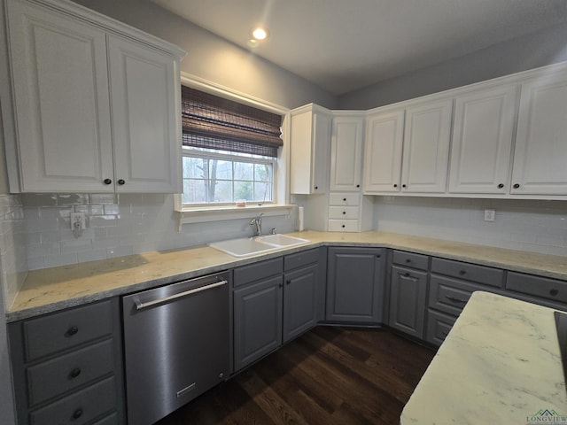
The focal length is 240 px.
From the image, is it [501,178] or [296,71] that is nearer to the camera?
[501,178]

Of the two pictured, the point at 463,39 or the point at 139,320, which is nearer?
the point at 139,320

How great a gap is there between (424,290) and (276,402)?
147 cm

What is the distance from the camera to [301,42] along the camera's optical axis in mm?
2139

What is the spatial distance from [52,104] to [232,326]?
63.2 inches

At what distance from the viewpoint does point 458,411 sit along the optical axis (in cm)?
50

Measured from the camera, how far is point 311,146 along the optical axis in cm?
252

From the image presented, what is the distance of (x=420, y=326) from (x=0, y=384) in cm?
259

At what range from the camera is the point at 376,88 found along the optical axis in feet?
9.46

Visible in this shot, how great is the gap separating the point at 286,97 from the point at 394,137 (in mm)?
1227

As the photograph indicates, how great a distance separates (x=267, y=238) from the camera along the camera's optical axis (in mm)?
2447

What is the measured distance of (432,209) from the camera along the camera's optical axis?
254 centimetres

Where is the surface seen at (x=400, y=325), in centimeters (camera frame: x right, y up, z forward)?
(110, -106, 225)

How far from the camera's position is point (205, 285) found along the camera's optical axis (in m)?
1.51

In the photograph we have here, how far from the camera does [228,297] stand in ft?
5.34

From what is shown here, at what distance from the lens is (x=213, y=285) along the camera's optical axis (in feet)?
5.00

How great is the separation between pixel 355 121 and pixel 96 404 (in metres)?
2.98

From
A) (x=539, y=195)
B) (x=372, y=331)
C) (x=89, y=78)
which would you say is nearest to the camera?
(x=89, y=78)

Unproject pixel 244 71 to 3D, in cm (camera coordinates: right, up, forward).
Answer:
(-37, 132, 225)

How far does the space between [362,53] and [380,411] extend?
2871 millimetres

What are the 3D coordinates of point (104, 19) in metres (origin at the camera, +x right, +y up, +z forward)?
(-0.95, 1.02, 1.27)

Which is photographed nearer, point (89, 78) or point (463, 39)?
point (89, 78)

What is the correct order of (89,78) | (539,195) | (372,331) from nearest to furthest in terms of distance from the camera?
(89,78) → (539,195) → (372,331)
